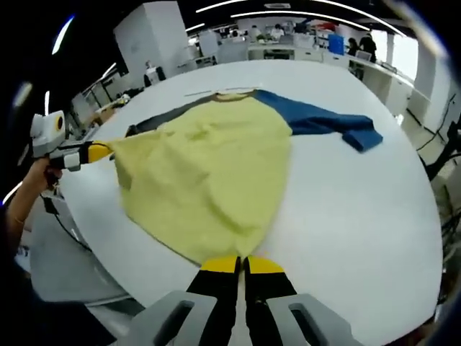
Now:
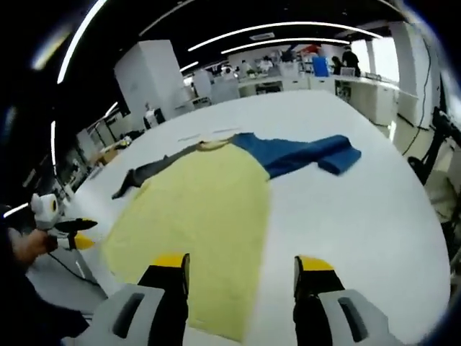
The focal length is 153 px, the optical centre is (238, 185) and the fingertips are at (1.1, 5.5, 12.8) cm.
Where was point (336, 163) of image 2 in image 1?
[360, 140]
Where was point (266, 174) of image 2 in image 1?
[289, 129]
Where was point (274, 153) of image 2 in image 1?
[299, 113]
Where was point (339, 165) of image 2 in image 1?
[363, 143]
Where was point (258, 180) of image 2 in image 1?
[282, 133]
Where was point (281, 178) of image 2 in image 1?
[304, 137]
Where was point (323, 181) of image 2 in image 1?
[345, 153]
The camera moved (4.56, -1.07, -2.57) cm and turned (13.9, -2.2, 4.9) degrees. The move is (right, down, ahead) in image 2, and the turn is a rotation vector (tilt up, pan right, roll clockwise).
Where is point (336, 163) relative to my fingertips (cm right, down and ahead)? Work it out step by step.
In image 1: (360, 140)
Lens distortion: too large to triangulate
Depth by eye ≈ 23.1 cm
Right of the camera ≈ 17.4 cm
Down from the camera ≈ -4.0 cm
Offset = (right, down, depth) − fingertips = (17.4, -4.0, 23.1) − (1.1, 5.5, 12.8) = (16.3, -9.5, 10.3) cm
If I closed now, would that point be between the fingertips? no
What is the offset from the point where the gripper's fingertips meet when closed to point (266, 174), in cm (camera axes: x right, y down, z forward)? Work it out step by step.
In image 1: (289, 129)
Lens distortion: too large to triangulate
Depth by eye ≈ 26.5 cm
Right of the camera = (x − centre x) × depth / focal length = (266 − 238) × 26.5 / 153 = 4.8 cm
Down from the camera = (y − centre y) × depth / focal length = (174 − 185) × 26.5 / 153 = -1.9 cm
Offset = (right, down, depth) − fingertips = (4.8, -1.9, 26.5) − (1.1, 5.5, 12.8) = (3.7, -7.4, 13.7) cm
If I closed now, would that point be between the fingertips? no
